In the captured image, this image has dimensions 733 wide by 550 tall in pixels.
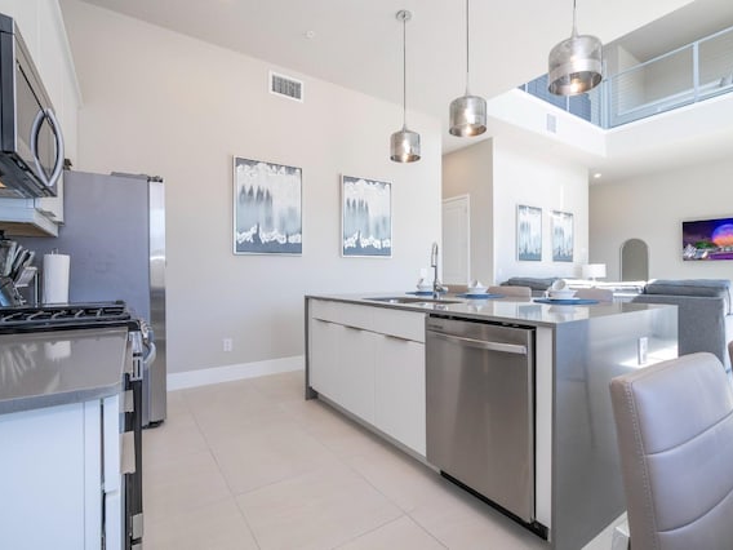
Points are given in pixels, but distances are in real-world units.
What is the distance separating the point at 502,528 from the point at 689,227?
26.9ft

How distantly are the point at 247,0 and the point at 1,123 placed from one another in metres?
2.70

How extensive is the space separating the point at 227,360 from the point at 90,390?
338 cm

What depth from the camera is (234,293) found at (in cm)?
396

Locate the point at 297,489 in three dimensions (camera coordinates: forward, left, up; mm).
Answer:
(1975, 350, -1102)

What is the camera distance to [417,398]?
2.07 meters

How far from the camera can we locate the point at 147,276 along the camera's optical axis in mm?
2737

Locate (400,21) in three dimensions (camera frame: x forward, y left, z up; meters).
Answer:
(3.43, -0.32, 2.29)

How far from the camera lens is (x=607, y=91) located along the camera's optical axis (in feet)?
22.3

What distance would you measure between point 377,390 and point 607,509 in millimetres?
1287

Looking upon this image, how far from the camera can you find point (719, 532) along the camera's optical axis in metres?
0.64

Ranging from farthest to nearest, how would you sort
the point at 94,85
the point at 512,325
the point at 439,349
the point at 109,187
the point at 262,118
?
the point at 262,118
the point at 94,85
the point at 109,187
the point at 439,349
the point at 512,325

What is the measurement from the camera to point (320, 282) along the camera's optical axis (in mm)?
4508

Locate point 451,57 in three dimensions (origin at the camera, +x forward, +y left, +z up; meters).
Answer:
(3.99, -0.90, 2.30)

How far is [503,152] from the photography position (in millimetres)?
6222

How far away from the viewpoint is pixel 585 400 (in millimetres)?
1459

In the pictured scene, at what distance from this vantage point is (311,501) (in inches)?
73.8

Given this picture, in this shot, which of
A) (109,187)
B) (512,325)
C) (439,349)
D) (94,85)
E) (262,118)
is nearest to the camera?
(512,325)

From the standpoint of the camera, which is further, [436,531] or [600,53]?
[600,53]

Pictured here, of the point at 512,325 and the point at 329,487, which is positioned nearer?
the point at 512,325

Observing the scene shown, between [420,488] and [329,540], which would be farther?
[420,488]

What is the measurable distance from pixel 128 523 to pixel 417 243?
466 cm

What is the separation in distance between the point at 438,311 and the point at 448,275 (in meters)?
5.13
